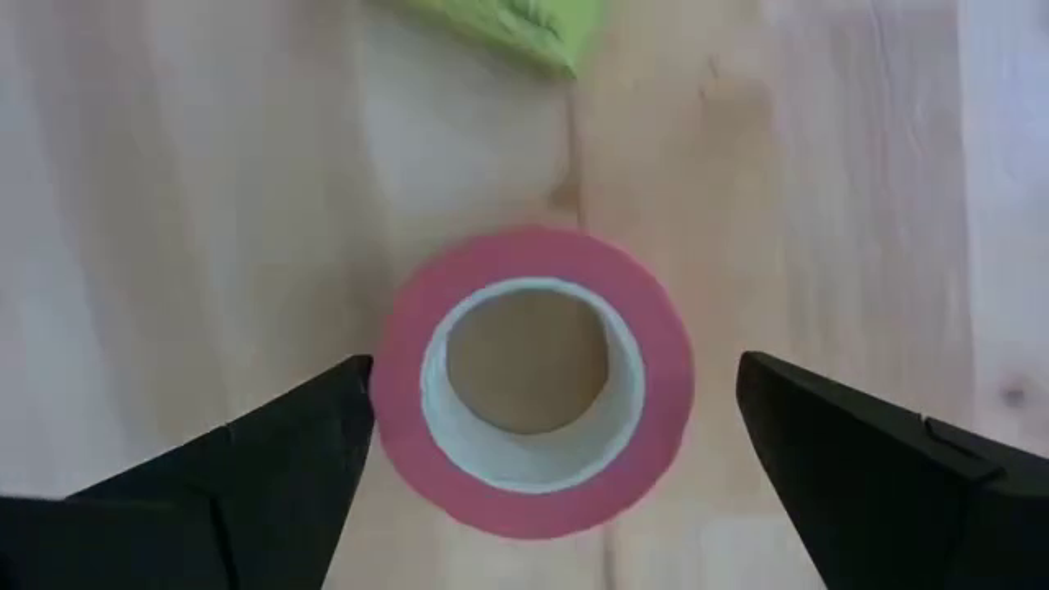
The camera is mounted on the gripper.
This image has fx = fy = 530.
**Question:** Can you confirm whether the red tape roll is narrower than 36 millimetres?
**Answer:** No

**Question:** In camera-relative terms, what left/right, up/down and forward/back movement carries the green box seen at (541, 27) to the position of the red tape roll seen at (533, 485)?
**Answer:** Left by 2 millimetres, down by 92 millimetres, back by 1 millimetre

